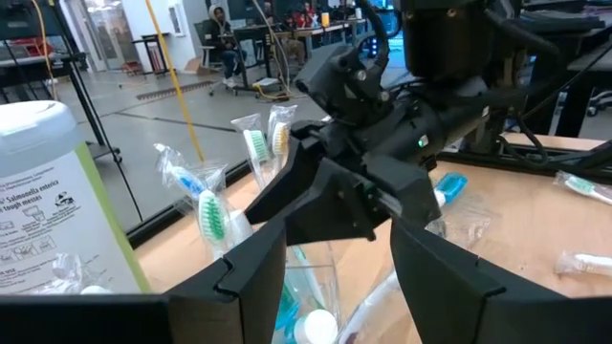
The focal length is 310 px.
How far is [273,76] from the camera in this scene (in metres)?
4.83

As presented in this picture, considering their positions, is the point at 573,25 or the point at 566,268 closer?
the point at 566,268

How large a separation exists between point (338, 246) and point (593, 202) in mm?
349

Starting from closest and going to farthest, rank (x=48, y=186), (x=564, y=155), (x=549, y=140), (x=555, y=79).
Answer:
(x=48, y=186), (x=564, y=155), (x=549, y=140), (x=555, y=79)

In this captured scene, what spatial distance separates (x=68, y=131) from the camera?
23.0 cm

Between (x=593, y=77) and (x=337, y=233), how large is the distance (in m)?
1.03

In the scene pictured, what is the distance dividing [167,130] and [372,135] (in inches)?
148.75

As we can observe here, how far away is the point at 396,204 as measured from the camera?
0.15m

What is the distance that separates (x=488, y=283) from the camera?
2.46 inches

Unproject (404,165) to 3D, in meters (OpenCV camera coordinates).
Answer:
(0.052, -0.005, 0.168)

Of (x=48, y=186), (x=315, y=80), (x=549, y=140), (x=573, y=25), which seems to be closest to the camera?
(x=315, y=80)

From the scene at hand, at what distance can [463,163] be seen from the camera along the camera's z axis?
53.2cm

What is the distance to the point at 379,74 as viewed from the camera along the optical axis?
0.653 ft

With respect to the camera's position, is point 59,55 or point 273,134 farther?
point 59,55

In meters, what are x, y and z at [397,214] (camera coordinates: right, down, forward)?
(0.044, 0.020, 0.154)

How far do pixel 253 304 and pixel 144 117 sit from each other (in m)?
4.71

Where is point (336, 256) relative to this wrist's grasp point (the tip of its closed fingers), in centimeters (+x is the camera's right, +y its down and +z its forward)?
(2.2, 7.7, 25.6)

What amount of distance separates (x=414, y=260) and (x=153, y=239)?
42.6cm

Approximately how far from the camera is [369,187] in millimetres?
168

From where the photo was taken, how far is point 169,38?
18.204 ft

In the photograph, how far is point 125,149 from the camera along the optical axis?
3.17m

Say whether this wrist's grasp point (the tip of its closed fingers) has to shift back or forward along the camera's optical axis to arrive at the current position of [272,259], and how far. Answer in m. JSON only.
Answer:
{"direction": "back", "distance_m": 0.027}

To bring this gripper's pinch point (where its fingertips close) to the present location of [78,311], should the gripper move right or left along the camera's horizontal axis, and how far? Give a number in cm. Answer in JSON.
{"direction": "left", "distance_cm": 3.7}

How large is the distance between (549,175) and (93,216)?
0.59 meters

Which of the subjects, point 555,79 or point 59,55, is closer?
point 555,79

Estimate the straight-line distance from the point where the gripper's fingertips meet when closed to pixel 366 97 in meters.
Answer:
0.12

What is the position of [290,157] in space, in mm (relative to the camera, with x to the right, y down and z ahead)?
(-15, -15, 256)
